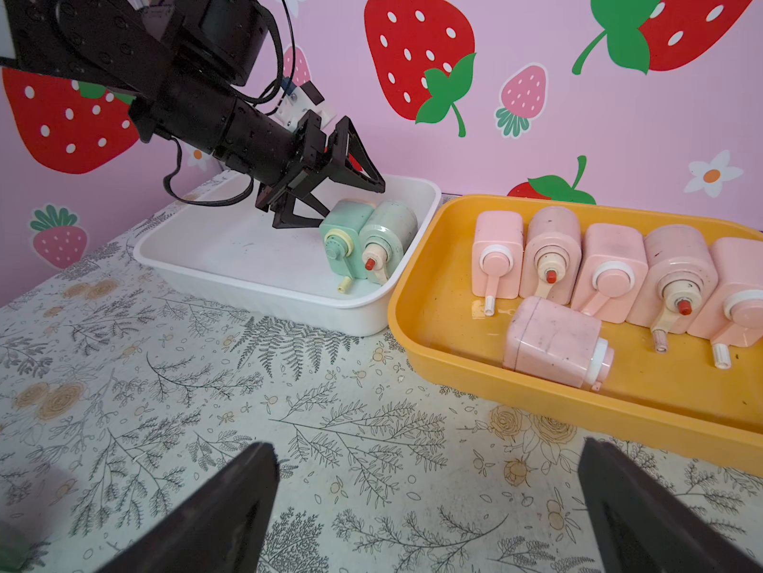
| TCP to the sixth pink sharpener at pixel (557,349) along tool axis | 0.131 m |
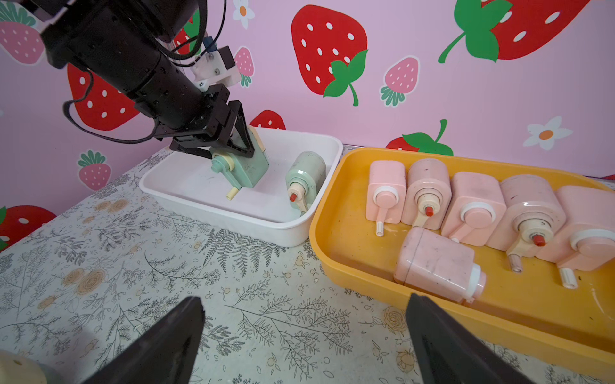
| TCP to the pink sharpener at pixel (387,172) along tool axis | 0.242 m |
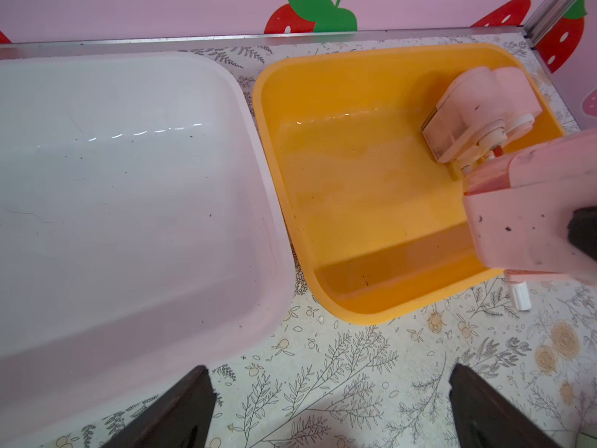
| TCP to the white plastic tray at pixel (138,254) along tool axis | 0.135 m |
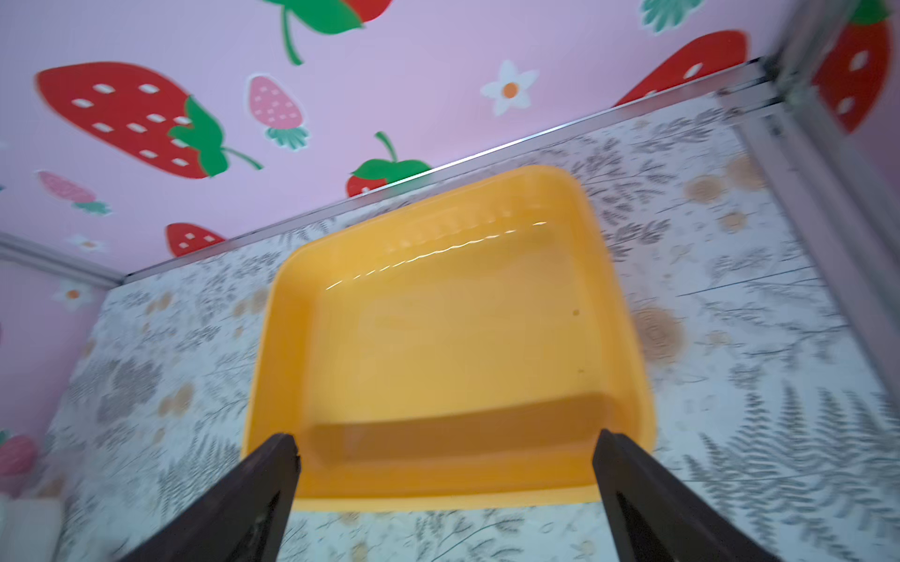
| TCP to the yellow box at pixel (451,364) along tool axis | 0.192 m |
